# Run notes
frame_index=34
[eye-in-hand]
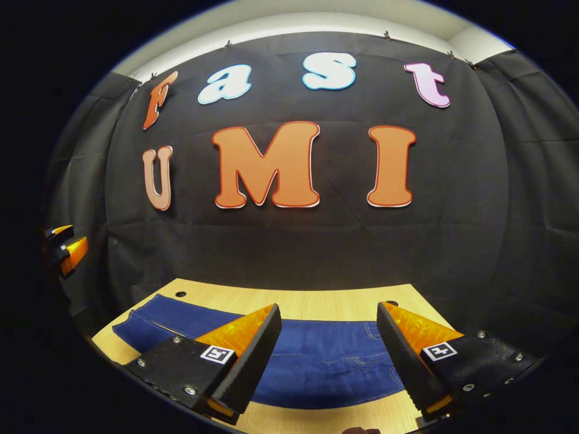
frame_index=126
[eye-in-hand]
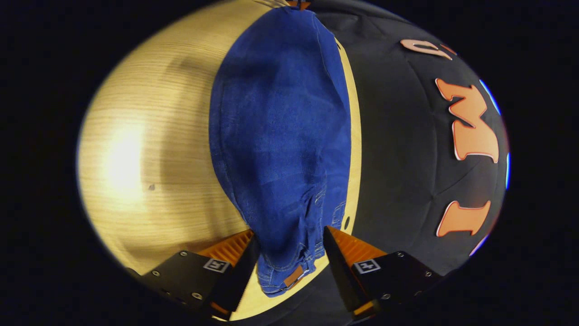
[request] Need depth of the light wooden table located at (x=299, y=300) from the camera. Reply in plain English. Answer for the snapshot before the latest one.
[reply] Estimated at 27.0 inches.
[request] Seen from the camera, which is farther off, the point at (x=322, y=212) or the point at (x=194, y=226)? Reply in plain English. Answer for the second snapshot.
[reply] Farther: the point at (x=322, y=212)
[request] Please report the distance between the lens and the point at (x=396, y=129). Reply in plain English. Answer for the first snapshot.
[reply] The point at (x=396, y=129) sits about 22.0 inches away.
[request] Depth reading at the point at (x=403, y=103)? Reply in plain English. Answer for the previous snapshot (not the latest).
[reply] About 21.8 inches from the camera.
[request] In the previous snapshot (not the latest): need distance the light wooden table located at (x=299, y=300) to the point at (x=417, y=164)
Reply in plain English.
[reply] Roughly 29.2 inches in a straight line.
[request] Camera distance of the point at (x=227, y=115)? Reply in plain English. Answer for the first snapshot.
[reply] It's 26.4 inches away.
